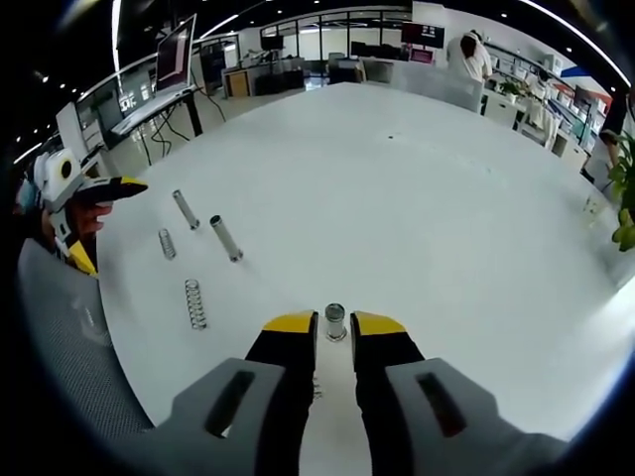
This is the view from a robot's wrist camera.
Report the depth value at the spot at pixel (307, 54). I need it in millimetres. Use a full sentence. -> The z-distance from the camera to the spot at pixel (307, 54) is 3647 millimetres.
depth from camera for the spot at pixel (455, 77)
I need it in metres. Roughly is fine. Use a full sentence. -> The spot at pixel (455, 77) appears at a camera distance of 0.76 metres.
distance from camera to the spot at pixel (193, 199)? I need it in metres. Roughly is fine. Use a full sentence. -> Seen from the camera, the spot at pixel (193, 199) lies at a depth of 0.31 metres.
